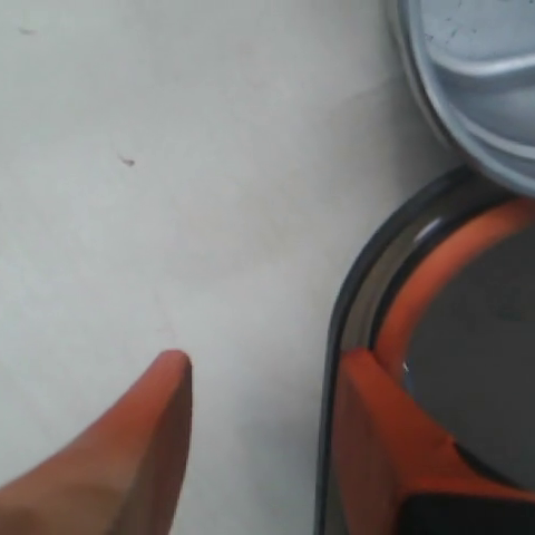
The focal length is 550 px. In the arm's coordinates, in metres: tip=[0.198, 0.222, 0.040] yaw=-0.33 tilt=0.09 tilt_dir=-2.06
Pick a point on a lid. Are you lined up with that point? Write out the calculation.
Lid: at (529, 58)
Where the gripper would land: (268, 277)
Error right in the image ≈ 0.059 m
Error up in the image ≈ 0.067 m
Image right, in the arm's axes = (cos(yaw), sin(yaw)) = (cos(-0.33), sin(-0.33)) = (0.946, -0.324)
Image up, in the arm's axes = (-sin(yaw), cos(yaw)) = (0.324, 0.946)
Move = error right · image right + error up · image up = 0.059 · (0.946, -0.324) + 0.067 · (0.324, 0.946) = (0.078, 0.044) m
Target = tip + move = (0.198, 0.222) + (0.078, 0.044) = (0.276, 0.266) m
Length of the move = √(0.078² + 0.044²) = 0.090 m
Lined up (within 0.02 m)? 0.090 ≥ 0.02, so no
